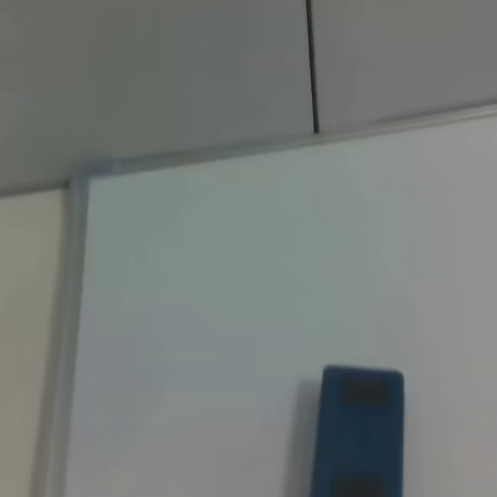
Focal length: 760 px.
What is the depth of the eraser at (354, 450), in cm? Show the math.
Real size ≈ 5.2 cm
Edge pixels: (315, 447), (402, 454)
Apparent size = sqrt((402 - 315)^2 + (454 - 447)^2) = 87 px
Distance from the camera = focal length * real size / apparent size = 760 * 5.2 / 87 = 45.4 cm
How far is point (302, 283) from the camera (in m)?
0.582
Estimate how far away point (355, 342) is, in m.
0.540
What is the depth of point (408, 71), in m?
0.657
